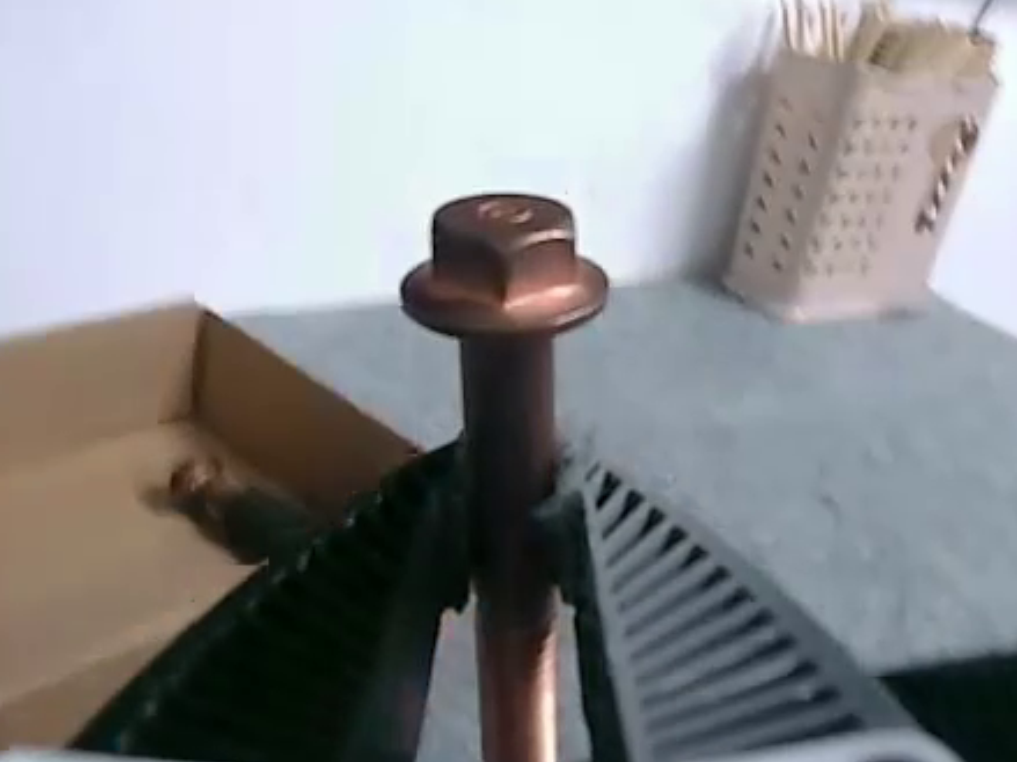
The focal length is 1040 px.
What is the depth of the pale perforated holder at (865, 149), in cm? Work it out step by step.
Physical span: about 16.6 cm
Edges: (829, 319), (885, 70)
Span in pixels = sqrt((885 - 829)^2 + (319 - 70)^2) = 255 px
Distance = focal length * physical span / span in pixels = 1040 * 16.6 / 255 = 67.7 cm
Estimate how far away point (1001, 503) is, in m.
0.49
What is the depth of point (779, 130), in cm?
66.6
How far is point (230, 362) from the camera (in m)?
0.39
